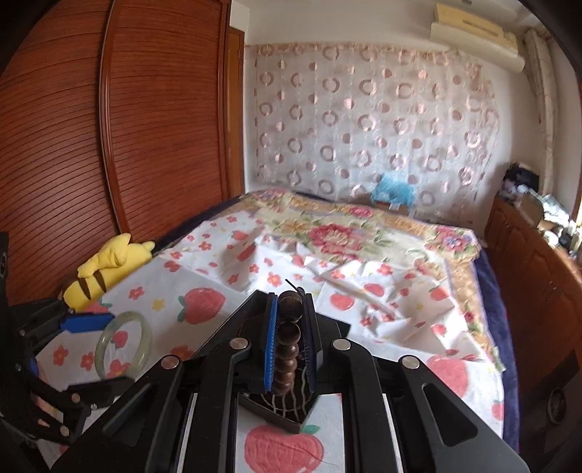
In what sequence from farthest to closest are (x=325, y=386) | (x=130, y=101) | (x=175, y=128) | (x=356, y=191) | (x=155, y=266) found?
(x=356, y=191) > (x=175, y=128) > (x=130, y=101) > (x=155, y=266) > (x=325, y=386)

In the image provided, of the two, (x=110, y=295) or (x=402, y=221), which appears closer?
(x=110, y=295)

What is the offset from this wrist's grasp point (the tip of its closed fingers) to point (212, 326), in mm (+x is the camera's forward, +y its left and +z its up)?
(162, 111, -80)

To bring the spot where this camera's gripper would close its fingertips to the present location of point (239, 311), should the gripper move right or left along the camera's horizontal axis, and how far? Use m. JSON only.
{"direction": "left", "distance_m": 0.060}

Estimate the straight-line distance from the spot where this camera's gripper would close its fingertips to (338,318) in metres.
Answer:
0.54

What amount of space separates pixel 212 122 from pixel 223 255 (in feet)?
2.51

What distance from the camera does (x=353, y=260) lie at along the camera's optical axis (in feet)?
2.83

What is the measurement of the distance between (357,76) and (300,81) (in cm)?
50.8

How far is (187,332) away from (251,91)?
2.24 m

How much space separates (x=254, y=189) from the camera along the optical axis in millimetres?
2348

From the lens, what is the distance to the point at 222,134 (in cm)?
113.4

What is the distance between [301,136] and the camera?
1.87 m

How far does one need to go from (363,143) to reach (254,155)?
108.6 centimetres

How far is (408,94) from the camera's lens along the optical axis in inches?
51.23

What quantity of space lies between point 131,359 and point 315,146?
2000 millimetres

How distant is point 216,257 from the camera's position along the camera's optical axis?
811mm

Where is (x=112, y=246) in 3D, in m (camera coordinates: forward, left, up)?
(0.508, 0.520, -0.003)

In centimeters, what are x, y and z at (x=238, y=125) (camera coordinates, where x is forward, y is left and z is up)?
(197.6, 52.0, 119.7)

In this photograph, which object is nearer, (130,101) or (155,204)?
(130,101)

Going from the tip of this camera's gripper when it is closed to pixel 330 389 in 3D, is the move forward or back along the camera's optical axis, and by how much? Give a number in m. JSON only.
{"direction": "back", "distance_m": 0.063}

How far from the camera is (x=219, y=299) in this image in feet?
1.11

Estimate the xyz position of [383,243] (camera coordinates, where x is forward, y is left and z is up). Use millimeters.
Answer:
(1002, -442, 7)

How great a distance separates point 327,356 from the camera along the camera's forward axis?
7.6cm

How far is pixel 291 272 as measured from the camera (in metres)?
0.77

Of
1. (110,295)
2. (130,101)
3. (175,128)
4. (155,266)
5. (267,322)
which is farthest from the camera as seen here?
(175,128)

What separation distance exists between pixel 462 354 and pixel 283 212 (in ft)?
3.56

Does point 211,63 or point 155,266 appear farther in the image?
point 211,63
